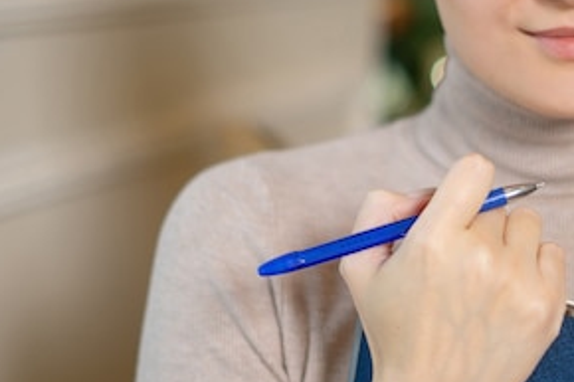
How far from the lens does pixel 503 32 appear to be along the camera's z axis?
3.30 feet

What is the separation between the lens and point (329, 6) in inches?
83.0

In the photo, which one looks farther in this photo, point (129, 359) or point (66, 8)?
point (129, 359)

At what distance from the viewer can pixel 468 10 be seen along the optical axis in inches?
39.9

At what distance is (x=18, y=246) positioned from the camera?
1.35 meters

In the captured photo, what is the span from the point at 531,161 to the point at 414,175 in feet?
0.31

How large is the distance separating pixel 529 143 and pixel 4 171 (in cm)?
47

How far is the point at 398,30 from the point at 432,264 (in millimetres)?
2747

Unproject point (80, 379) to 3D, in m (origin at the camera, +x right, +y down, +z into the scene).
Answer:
(-0.20, 0.19, 1.50)

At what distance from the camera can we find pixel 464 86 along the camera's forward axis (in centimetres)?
113

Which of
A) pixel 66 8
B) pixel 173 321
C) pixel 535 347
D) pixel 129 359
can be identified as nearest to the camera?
pixel 535 347

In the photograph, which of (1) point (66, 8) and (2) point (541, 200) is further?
(1) point (66, 8)

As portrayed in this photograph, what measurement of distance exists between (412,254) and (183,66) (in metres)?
0.88

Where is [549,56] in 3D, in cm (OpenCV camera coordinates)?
(18, -9, 100)

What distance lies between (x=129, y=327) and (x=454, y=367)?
84 centimetres

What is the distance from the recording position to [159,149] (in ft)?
5.27

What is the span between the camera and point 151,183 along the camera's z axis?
63.8 inches

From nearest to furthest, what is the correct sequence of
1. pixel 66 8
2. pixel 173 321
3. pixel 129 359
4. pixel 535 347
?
1. pixel 535 347
2. pixel 173 321
3. pixel 66 8
4. pixel 129 359

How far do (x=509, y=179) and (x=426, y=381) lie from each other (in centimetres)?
33

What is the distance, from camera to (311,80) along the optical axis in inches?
81.1

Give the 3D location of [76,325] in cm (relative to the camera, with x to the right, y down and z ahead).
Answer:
(-21, 13, 149)

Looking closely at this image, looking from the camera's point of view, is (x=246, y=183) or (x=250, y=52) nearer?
(x=246, y=183)

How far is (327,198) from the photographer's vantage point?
1.12 meters
